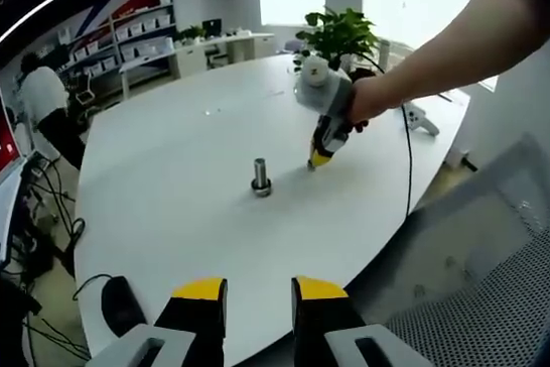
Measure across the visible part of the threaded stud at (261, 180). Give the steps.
Physical size ≈ 6.6 cm
Endpoints: (261, 158), (261, 196)
Size in the image = 196 - 158 = 38 px
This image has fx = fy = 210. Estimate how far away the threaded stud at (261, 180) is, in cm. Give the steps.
Distance = focal length × physical size / size in the image = 210 × 6.6 / 38 = 36.5 cm
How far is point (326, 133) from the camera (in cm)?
33.0
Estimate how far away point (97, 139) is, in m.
0.63
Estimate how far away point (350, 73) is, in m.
0.89
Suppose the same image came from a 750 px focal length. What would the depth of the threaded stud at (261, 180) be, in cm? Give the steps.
Distance = focal length × physical size / size in the image = 750 × 6.6 / 38 = 130.3 cm
